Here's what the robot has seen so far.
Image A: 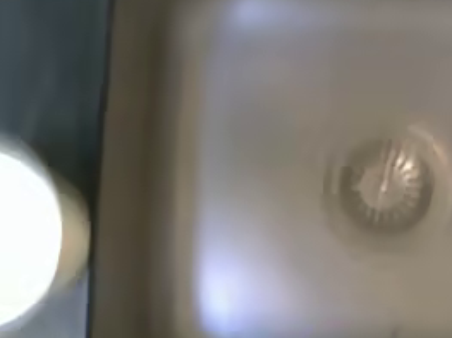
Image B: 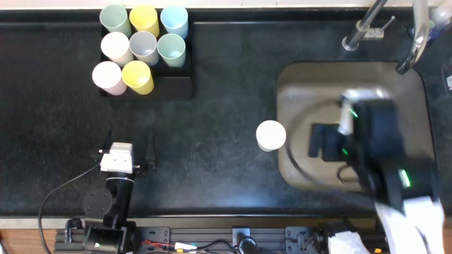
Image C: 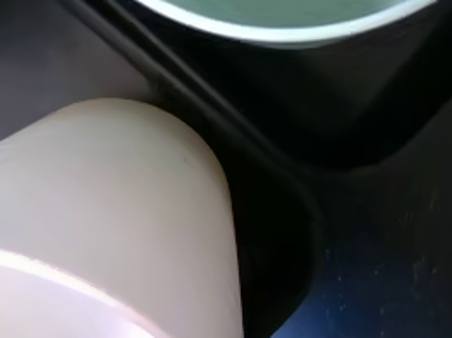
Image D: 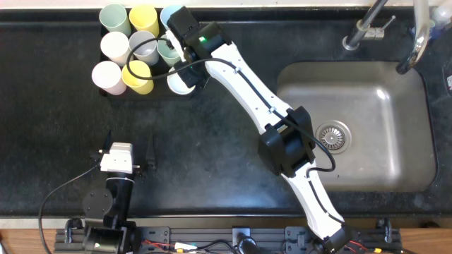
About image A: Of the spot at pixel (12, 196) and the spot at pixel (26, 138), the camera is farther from the spot at pixel (26, 138).
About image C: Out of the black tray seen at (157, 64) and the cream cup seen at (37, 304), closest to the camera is the cream cup.
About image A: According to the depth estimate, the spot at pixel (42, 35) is 34 cm from the camera.
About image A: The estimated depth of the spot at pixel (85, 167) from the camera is 33 cm.
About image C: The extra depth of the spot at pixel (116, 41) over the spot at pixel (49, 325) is 3 cm.
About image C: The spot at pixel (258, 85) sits 15 cm from the camera.
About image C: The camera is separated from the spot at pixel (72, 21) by 16 cm.
